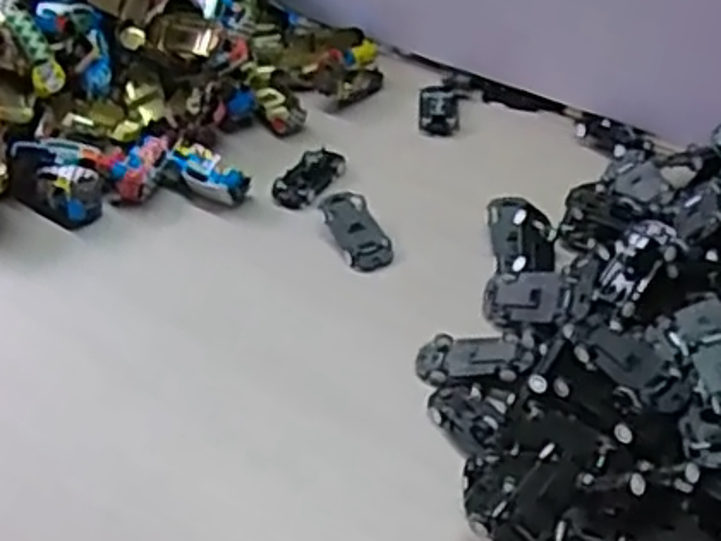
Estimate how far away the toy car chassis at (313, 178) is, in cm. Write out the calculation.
Opposite edges: (278, 205), (335, 152)
Actual size ≈ 5.5 cm
Size in the image = √((335 - 278)² + (205 - 152)²) = 78 px
Focal length ≈ 970 px
Depth = focal length × actual size / size in the image = 970 × 5.5 / 78 = 68.4 cm
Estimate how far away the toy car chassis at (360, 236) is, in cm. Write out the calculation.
Opposite edges: (332, 193), (380, 269)
Actual size ≈ 5.8 cm
Size in the image = √((380 - 332)² + (269 - 193)²) = 90 px
Depth = focal length × actual size / size in the image = 970 × 5.8 / 90 = 62.5 cm
